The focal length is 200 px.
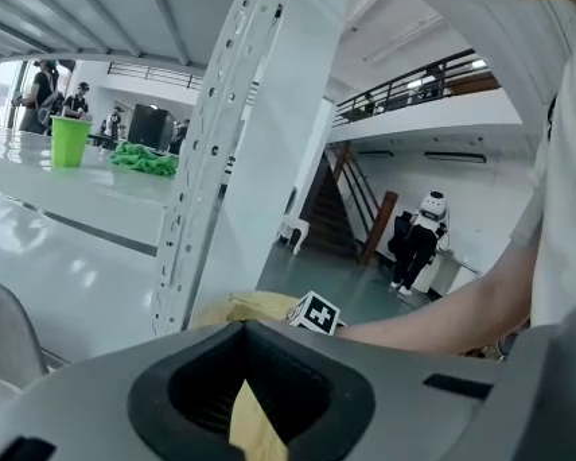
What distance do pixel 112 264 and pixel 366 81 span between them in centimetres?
650.9

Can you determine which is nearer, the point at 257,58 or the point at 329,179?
the point at 257,58

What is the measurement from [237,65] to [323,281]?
2.38 metres

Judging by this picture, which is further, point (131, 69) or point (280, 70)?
point (131, 69)

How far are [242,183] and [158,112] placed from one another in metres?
2.08

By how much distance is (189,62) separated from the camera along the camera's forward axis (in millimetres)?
573

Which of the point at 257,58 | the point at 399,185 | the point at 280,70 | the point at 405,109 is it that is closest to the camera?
the point at 257,58

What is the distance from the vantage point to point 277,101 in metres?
0.61

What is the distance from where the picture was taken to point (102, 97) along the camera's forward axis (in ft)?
10.55

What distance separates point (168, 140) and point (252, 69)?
2.69 m

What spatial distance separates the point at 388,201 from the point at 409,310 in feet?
5.75

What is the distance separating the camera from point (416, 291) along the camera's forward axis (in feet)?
11.16

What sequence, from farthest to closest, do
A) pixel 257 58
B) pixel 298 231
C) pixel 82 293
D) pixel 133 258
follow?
pixel 298 231 > pixel 133 258 > pixel 82 293 > pixel 257 58

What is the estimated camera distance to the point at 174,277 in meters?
0.23

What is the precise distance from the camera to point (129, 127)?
5.662 feet

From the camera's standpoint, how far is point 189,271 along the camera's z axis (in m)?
0.23

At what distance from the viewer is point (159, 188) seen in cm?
27.9

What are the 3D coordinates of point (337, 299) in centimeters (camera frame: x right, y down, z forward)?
(51.4, 70.1, 206.8)

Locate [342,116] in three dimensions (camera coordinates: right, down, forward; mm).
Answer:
(1625, -3124, 5330)

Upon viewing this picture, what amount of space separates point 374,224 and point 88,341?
3852 millimetres

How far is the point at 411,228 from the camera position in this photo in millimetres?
3494

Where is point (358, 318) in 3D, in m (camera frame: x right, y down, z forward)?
(0.689, 0.823, 1.876)

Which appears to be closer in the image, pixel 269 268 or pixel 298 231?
pixel 269 268
